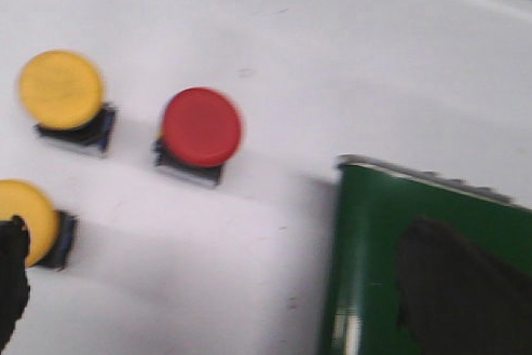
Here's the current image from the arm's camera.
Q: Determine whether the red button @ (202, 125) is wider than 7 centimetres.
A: No
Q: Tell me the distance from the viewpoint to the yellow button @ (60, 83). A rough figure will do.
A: 24 centimetres
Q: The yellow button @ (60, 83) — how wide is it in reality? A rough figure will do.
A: 4 centimetres
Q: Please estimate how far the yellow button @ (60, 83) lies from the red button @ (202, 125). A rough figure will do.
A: 7 centimetres
